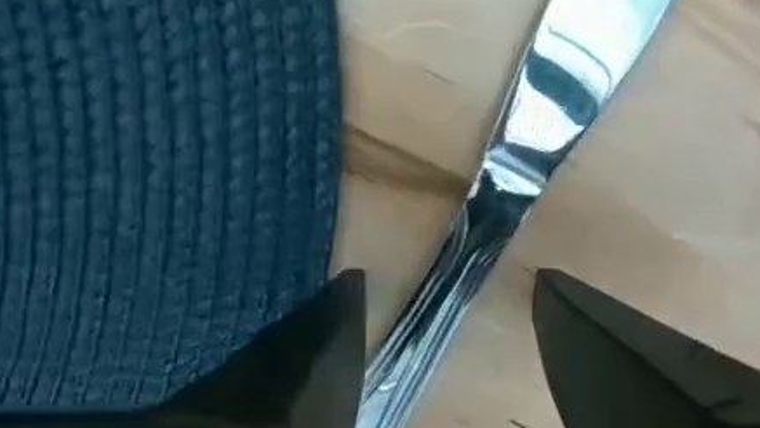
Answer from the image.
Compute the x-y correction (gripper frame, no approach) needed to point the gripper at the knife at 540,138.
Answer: Shift 0.016 m right and 0.029 m up.
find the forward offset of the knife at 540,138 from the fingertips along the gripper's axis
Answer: Still 0.006 m.
